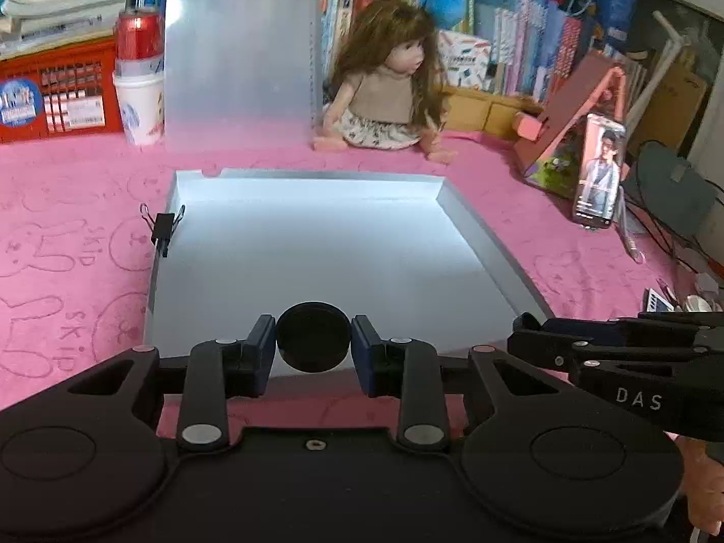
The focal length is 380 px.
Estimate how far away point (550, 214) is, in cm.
47.5
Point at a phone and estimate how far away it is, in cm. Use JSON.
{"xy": [598, 172], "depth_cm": 44.1}
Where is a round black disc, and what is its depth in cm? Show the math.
Pixel: (314, 337)
Edges: (313, 301), (313, 373)
Size in pixels = 373 − 301 = 72 px
Real size ≈ 3.0 cm
Distance from the camera = focal length × real size / size in pixels = 380 × 3.0 / 72 = 15.8 cm
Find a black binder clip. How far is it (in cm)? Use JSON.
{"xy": [163, 230], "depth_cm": 28.0}
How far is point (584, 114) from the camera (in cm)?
44.3
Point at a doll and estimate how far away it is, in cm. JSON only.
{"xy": [386, 75], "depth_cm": 50.1}
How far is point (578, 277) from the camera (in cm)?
36.4
